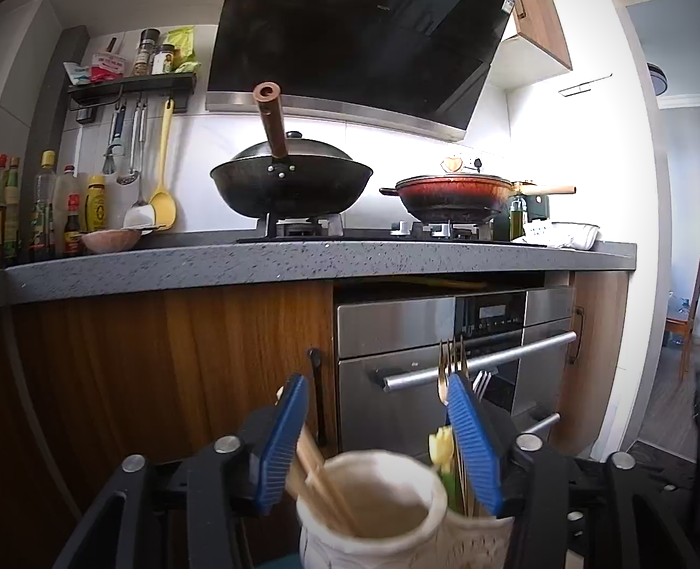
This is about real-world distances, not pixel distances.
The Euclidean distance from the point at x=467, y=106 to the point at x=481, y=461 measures 1.220m.
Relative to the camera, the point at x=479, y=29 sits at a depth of 0.803m.
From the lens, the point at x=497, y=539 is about 0.159m away.
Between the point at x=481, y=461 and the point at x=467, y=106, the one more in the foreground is the point at x=481, y=461.
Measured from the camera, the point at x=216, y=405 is 0.384m away.
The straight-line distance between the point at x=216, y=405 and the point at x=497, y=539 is 0.355m.
